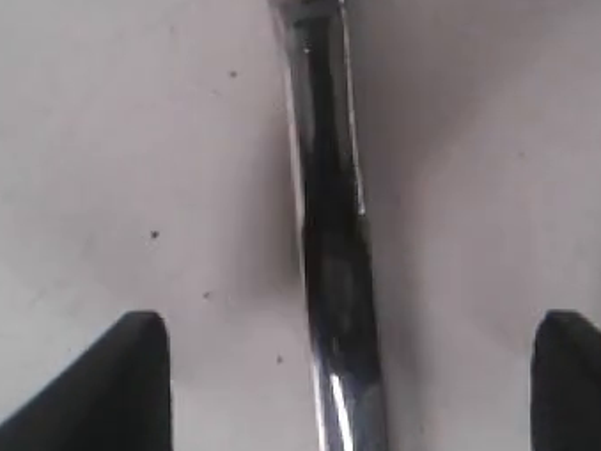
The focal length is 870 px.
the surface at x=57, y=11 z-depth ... 4.9 inches
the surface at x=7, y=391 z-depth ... 5.4 inches
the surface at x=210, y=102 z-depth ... 5.0 inches
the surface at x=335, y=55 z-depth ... 4.9 inches
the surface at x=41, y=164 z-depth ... 5.1 inches
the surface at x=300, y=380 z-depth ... 5.4 inches
